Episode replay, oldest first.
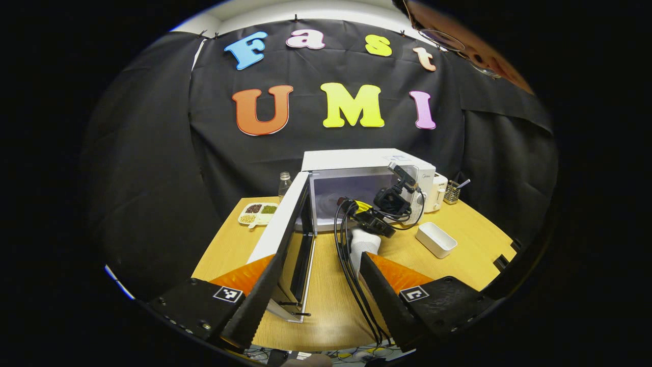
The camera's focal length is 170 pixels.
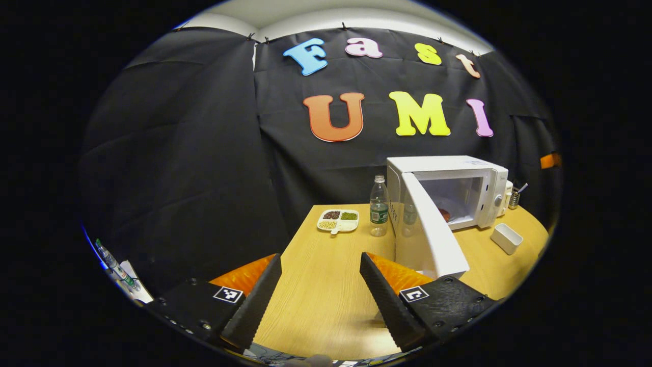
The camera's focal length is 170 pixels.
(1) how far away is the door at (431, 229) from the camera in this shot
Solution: 144 millimetres
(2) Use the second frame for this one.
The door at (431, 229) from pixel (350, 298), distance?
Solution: 254 millimetres
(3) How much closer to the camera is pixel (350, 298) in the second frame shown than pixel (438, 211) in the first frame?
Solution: 305 millimetres
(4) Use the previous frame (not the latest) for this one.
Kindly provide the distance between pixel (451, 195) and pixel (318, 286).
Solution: 695 millimetres
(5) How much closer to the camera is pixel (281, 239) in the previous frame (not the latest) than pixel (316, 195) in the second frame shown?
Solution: 655 millimetres
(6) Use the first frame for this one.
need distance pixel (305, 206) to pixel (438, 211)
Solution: 563 millimetres
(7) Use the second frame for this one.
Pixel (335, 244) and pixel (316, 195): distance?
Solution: 391 millimetres
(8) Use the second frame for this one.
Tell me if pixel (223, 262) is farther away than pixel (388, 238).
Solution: yes
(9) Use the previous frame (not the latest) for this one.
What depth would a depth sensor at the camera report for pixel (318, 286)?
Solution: 314 millimetres
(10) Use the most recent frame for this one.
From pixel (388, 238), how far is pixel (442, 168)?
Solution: 286 millimetres
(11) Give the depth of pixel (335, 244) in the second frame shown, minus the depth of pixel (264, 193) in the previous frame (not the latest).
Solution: -328 millimetres
